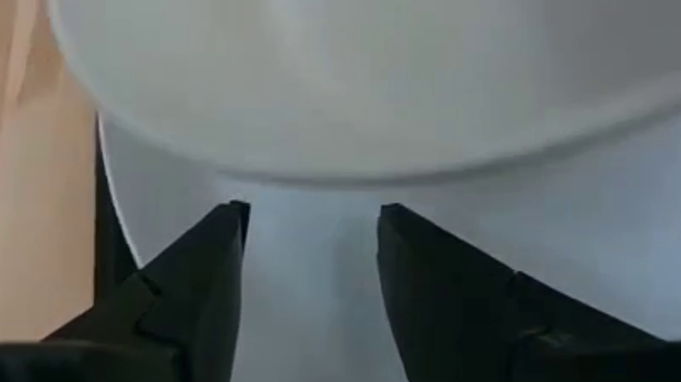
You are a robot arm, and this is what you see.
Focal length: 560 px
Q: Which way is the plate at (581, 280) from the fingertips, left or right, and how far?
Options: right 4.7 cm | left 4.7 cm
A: right 4.7 cm
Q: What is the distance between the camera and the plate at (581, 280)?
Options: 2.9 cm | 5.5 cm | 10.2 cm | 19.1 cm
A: 10.2 cm
